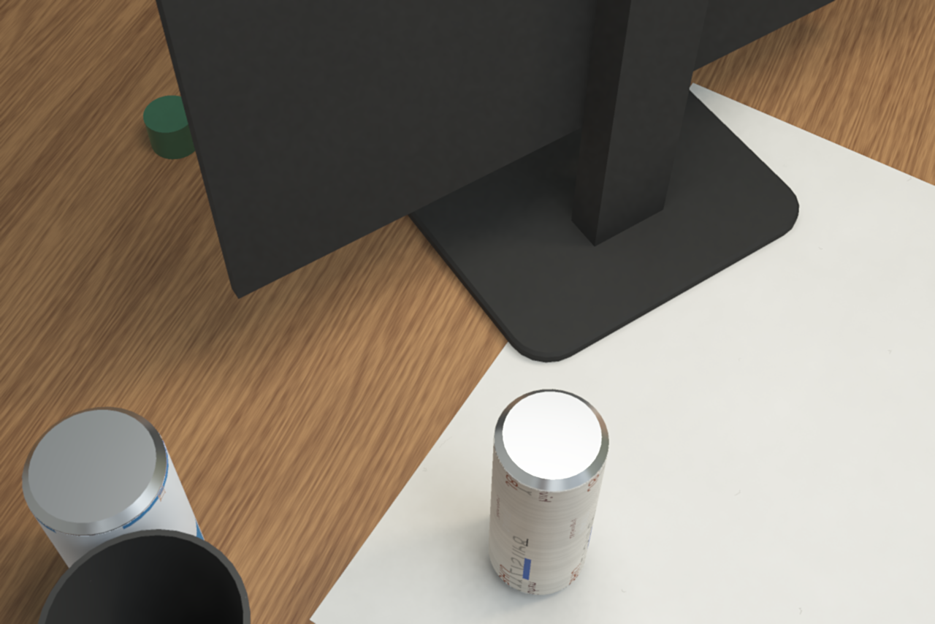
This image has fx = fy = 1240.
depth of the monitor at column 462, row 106 645 mm
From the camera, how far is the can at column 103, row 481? 567 mm
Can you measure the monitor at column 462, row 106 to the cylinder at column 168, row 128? 259 mm
